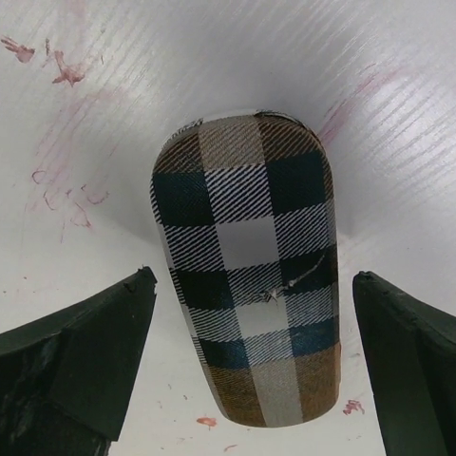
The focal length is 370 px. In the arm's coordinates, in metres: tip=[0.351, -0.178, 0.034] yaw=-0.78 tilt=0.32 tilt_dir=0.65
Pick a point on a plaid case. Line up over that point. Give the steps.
Plaid case: pixel (242, 197)
Going straight down, the gripper lands at: (255, 279)
Error right in the image ≈ -0.003 m
Error up in the image ≈ 0.044 m
Image right, in the arm's axes = (cos(yaw), sin(yaw)) = (cos(-0.78), sin(-0.78)) = (0.711, -0.703)
Image up, in the arm's axes = (-sin(yaw), cos(yaw)) = (0.703, 0.711)
Move = error right × image right + error up × image up = -0.003 × (0.711, -0.703) + 0.044 × (0.703, 0.711) = (0.029, 0.033) m
New position = tip + move = (0.351, -0.178) + (0.029, 0.033) = (0.380, -0.145) m
Length of the move = √(0.029² + 0.033²) = 0.044 m
Lined up before moving (within 0.02 m)? 0.044 ≥ 0.02, so no
